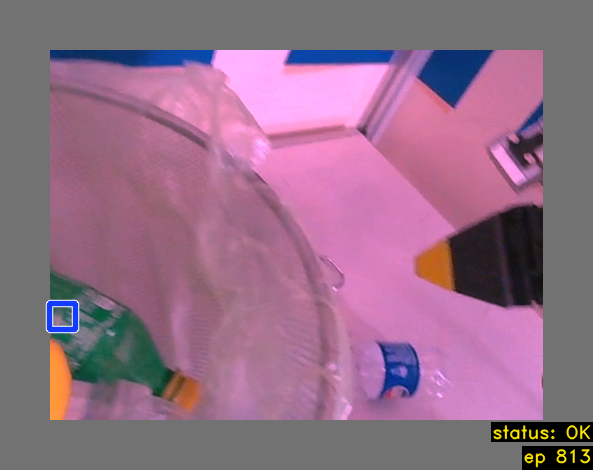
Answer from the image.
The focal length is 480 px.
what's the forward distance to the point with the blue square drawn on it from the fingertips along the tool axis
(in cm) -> 14.4cm
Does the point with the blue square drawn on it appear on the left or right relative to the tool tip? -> Left
